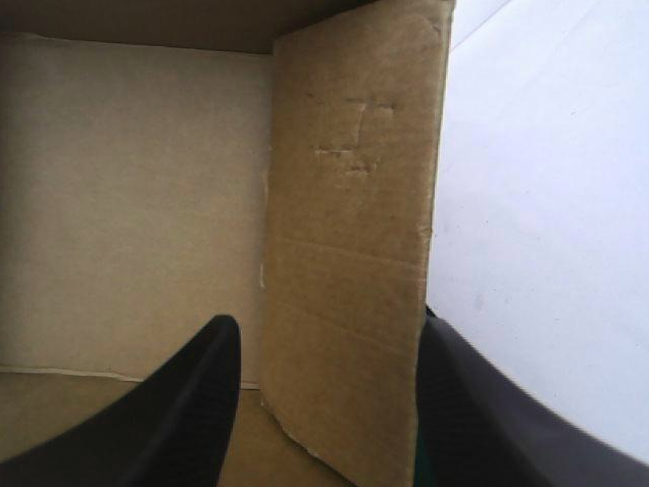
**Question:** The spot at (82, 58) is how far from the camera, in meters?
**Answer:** Around 0.270 meters

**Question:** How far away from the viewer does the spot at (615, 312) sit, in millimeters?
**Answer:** Around 279 millimeters

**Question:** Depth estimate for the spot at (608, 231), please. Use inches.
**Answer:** Around 10.9 inches

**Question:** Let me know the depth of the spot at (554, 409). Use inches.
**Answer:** Around 11.1 inches

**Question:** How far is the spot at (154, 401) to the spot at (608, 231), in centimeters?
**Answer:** Around 26.8 centimeters

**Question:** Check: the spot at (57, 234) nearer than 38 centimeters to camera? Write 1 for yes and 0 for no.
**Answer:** 1

